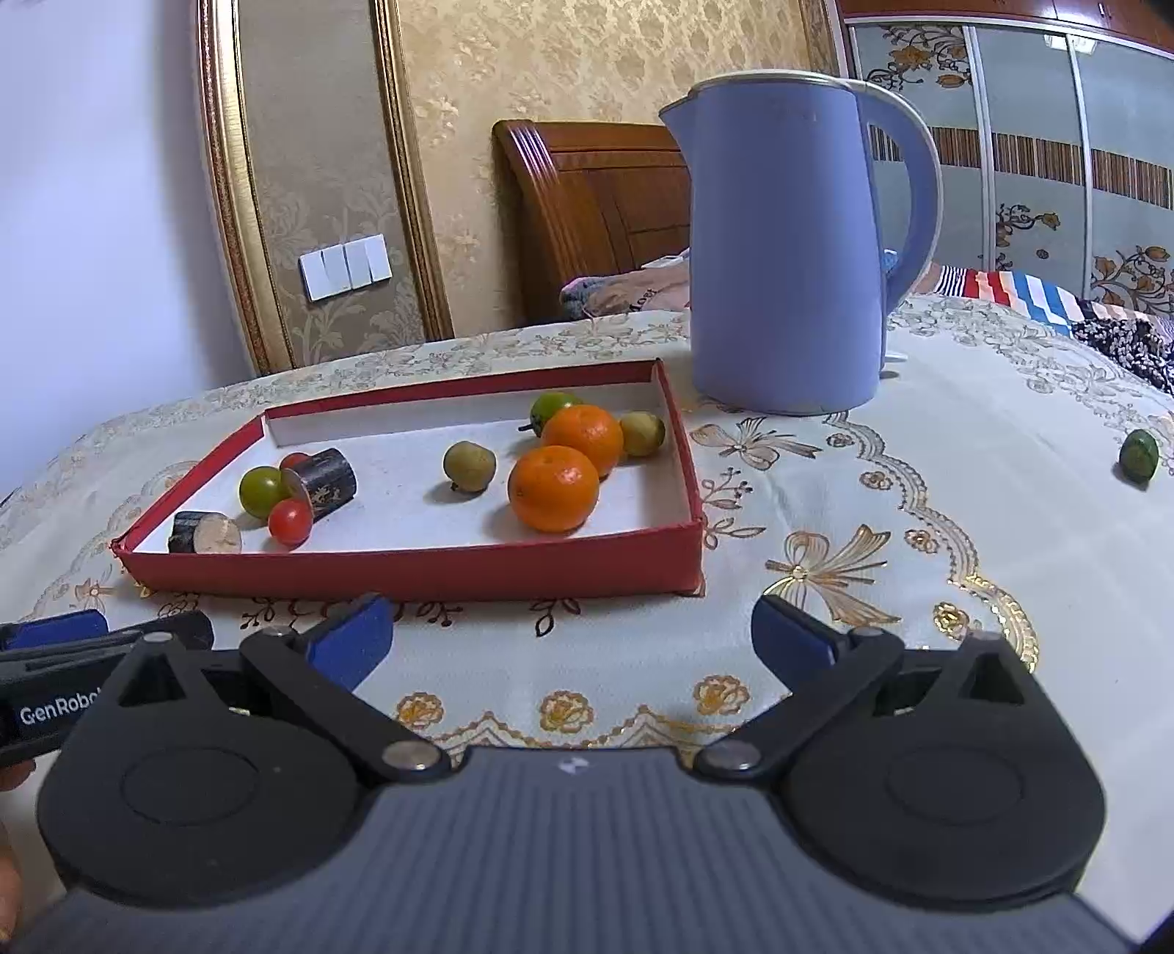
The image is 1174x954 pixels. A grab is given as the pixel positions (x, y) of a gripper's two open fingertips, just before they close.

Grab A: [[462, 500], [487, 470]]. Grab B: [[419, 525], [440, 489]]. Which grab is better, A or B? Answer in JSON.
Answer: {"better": "A", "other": "finger_hits_object"}

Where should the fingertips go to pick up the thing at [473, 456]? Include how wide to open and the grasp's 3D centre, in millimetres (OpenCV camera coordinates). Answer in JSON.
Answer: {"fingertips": [[426, 489], [523, 479]], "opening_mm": 57, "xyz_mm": [-55, 11, 307]}

